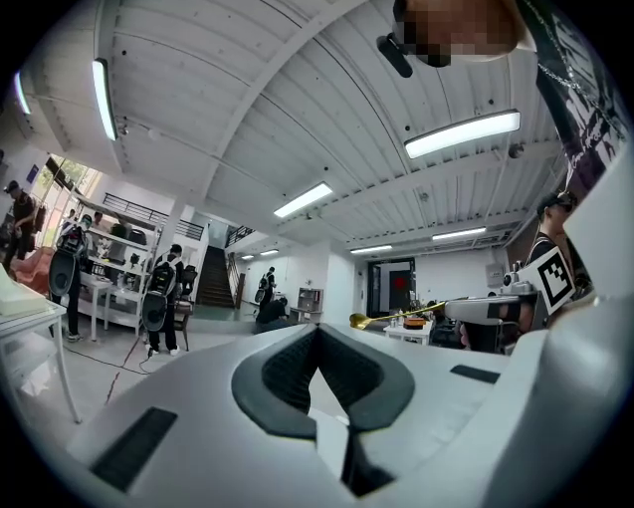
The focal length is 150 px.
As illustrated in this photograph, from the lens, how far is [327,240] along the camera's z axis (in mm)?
4346

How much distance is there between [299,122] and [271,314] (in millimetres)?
3508

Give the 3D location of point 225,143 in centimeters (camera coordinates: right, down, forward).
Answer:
(-109.5, -131.9, 138.5)

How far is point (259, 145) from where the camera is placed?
5.417 feet

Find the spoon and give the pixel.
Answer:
(359, 321)

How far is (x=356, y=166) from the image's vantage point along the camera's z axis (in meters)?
1.901

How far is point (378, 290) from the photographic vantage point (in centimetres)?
572.7

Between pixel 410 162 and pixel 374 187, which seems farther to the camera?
pixel 374 187

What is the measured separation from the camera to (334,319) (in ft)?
13.392

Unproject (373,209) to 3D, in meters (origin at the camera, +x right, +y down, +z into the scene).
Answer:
(1.163, -0.908, 2.902)

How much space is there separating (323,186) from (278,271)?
4.164 metres

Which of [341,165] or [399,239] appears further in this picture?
[399,239]

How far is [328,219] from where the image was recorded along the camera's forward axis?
3.470 metres

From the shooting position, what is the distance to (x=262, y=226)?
12.570ft

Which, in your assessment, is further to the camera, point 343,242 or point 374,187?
point 343,242

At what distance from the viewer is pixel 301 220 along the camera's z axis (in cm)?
342.3

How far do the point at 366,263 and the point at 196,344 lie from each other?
18.789 feet

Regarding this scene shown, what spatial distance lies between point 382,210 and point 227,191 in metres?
3.198
